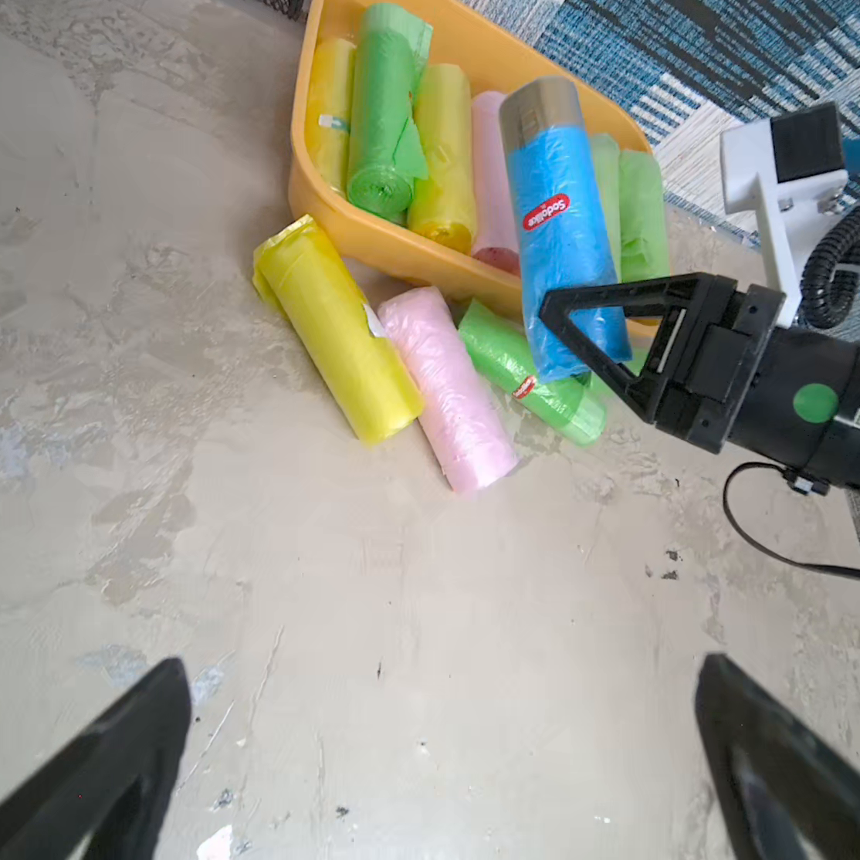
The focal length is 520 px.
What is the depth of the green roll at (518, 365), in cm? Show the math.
Real size ≈ 14.2 cm
Opposite edges: (457, 325), (605, 423)
Apparent size = √((605 − 457)² + (423 − 325)²) = 178 px
Depth = focal length × real size / apparent size = 520 × 14.2 / 178 = 41.5 cm
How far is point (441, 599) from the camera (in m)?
0.341
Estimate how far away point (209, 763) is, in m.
0.257
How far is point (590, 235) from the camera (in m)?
0.286
